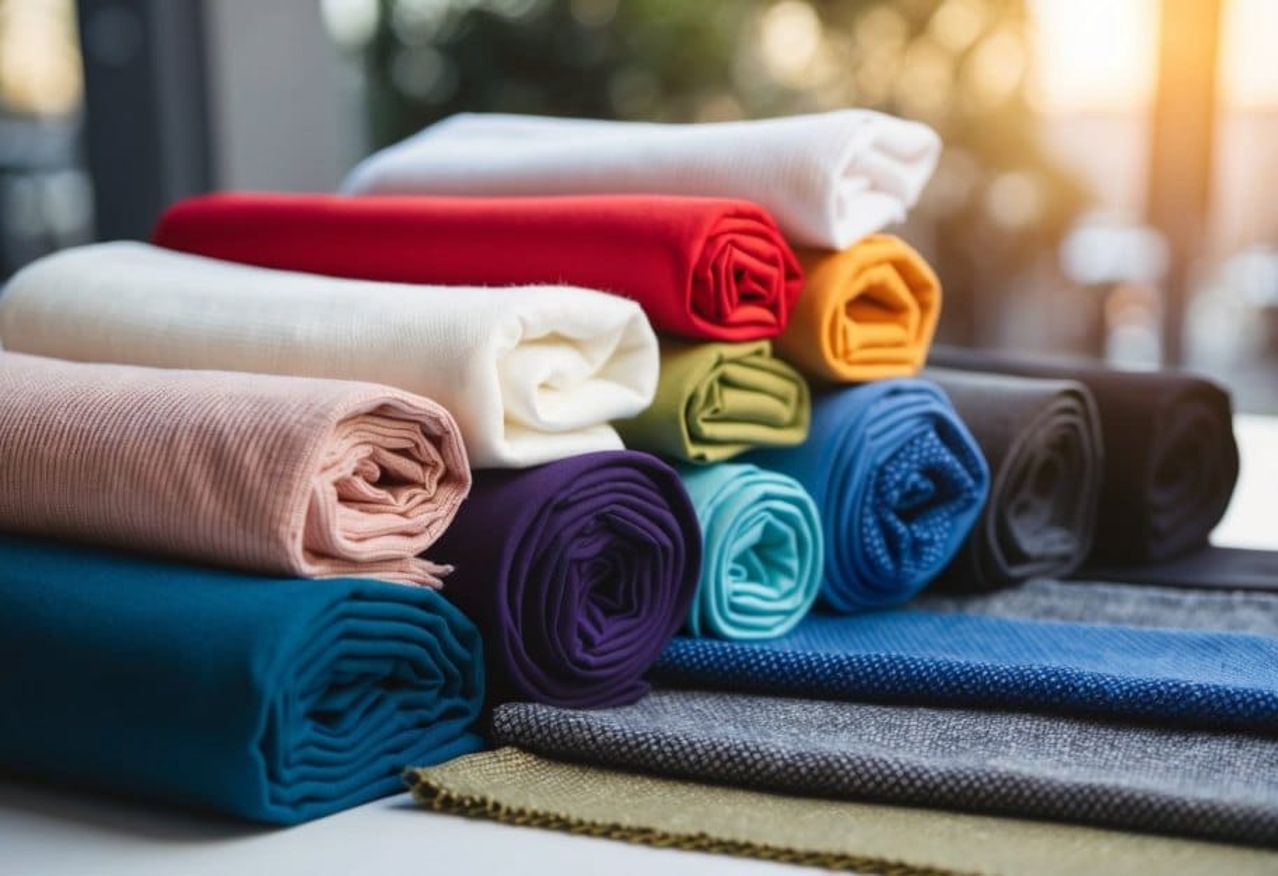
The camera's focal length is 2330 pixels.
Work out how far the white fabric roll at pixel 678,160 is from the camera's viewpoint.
Along the camera's viewing axis, the white fabric roll at pixel 678,160 is 116.2 centimetres out.

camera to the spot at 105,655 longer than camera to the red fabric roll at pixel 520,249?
no

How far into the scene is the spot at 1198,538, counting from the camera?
From the lens, the spot at 1198,538 is about 131.0 centimetres away.

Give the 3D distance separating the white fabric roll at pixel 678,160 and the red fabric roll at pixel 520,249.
Straight-line distance, the white fabric roll at pixel 678,160 to the red fabric roll at pixel 520,249: 10.2 centimetres.

